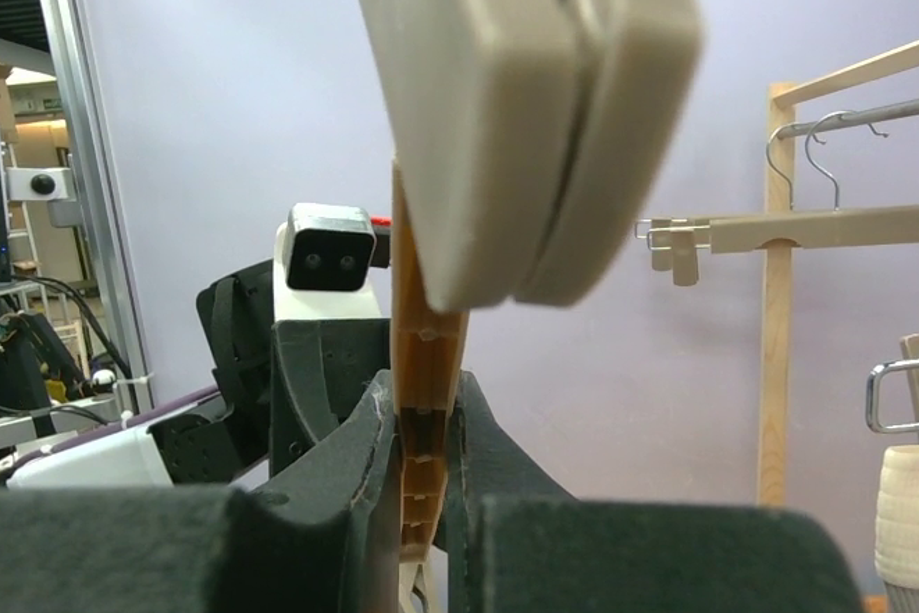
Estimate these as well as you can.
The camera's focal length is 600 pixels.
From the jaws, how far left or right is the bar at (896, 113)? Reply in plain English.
With respect to the gripper tips, the lateral displacement of the bar at (896, 113) is 11 in right.

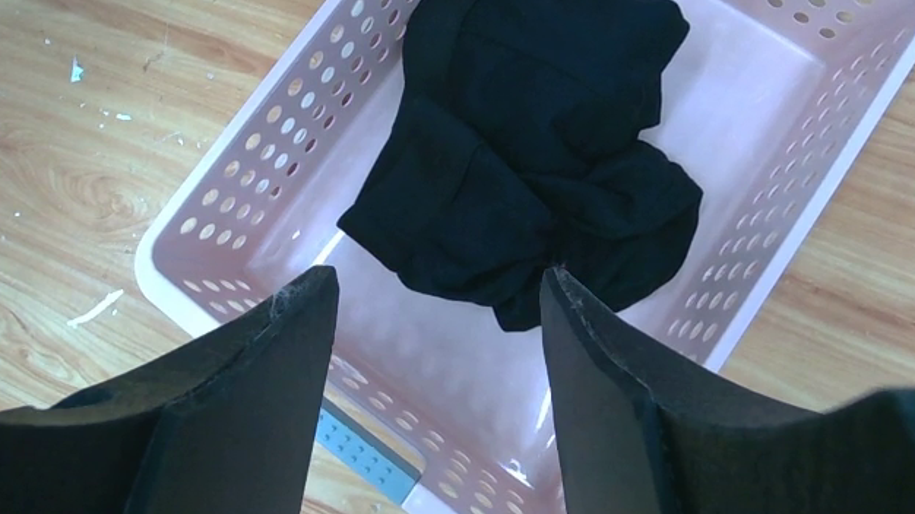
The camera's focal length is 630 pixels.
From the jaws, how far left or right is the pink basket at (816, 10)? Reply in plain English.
With respect to the gripper tips, the lateral displacement of the pink basket is 7 in right.

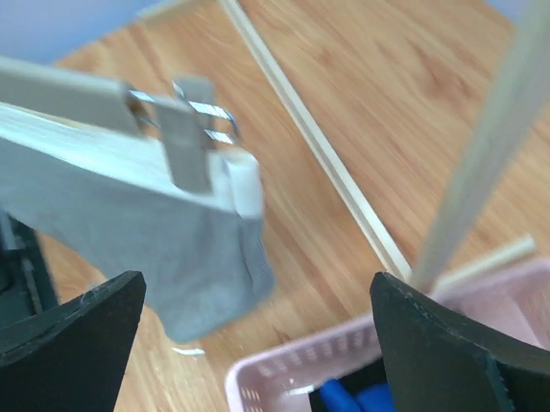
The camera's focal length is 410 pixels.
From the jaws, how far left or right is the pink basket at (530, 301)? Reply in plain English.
With respect to the gripper tips, the lateral displacement of the pink basket is 10 in right.

